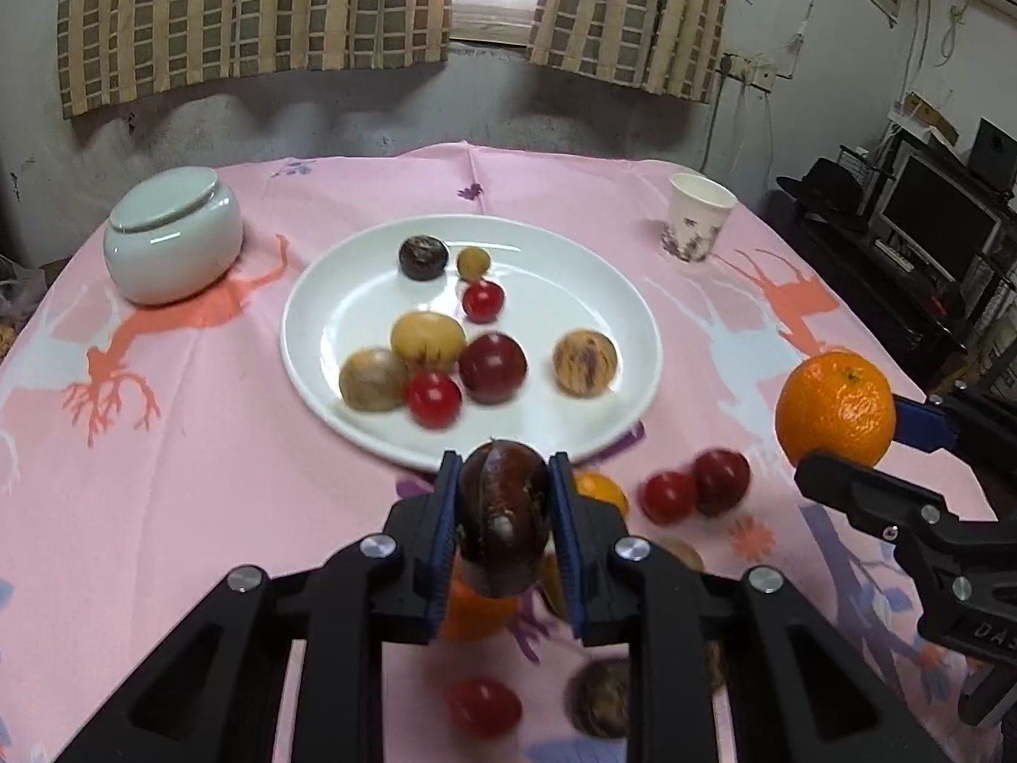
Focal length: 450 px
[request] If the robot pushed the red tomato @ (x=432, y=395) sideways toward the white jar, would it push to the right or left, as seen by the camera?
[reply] Left.
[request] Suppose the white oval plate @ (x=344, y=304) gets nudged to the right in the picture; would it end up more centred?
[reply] Yes.
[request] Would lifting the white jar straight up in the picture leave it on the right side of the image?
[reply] No.
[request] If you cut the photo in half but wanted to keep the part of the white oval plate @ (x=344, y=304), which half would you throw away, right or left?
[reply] Right.
